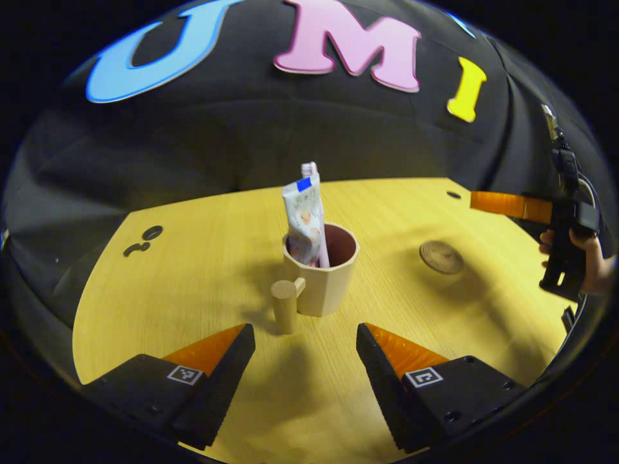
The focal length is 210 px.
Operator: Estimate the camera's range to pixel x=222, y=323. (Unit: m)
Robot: about 0.212 m
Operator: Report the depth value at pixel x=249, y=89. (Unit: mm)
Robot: about 277 mm
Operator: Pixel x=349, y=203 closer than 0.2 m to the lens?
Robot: no
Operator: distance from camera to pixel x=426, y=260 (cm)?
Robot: about 31.1 cm
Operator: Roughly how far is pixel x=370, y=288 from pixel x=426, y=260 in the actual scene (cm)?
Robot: about 12.8 cm
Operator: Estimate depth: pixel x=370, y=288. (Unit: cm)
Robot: about 26.8 cm
